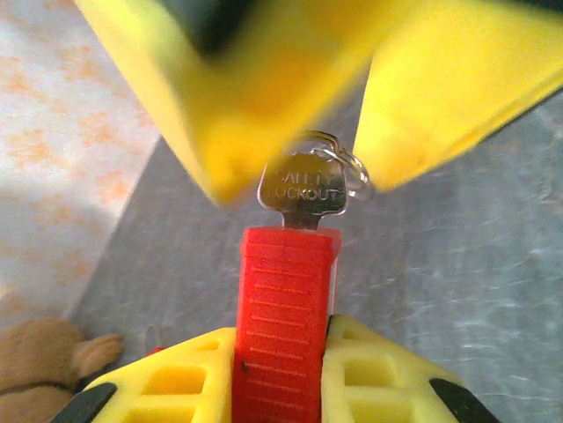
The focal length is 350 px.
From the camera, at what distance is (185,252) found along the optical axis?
1.406 ft

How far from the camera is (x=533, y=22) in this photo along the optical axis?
0.08 meters

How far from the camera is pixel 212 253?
39.5 cm

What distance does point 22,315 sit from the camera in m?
0.51

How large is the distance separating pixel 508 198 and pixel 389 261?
0.09 metres

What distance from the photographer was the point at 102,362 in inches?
16.17

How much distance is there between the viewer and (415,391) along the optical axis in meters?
0.06

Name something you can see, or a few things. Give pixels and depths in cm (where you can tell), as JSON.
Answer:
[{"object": "key", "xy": [303, 189], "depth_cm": 8.2}, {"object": "loose ring", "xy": [354, 169]}, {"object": "red lock", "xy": [282, 308], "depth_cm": 7.2}]

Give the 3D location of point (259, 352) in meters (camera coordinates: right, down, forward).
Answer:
(-0.004, 0.029, 0.072)

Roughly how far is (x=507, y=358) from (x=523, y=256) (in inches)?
2.41

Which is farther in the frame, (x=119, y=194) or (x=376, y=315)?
(x=119, y=194)

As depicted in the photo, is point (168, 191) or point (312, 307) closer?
point (312, 307)

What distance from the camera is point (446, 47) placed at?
93mm

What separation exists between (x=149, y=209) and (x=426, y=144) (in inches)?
19.37

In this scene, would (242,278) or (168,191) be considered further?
(168,191)

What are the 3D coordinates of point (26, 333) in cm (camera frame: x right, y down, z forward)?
(-31.0, 15.0, 42.5)

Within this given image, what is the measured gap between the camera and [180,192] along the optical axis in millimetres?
492

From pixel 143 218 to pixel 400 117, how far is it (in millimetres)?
491
